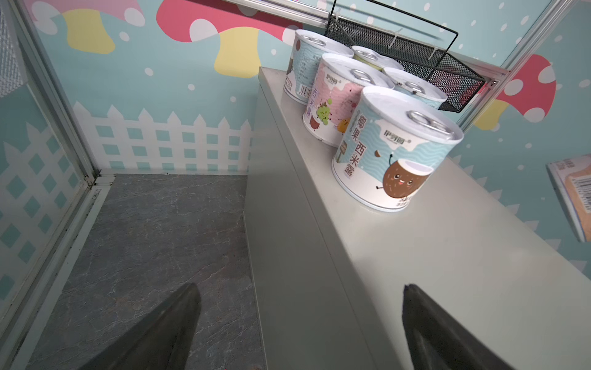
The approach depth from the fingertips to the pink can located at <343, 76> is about 13.0 cm.
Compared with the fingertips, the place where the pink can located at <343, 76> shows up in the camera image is higher.
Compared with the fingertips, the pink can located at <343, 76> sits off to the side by 4.0 cm to the right.
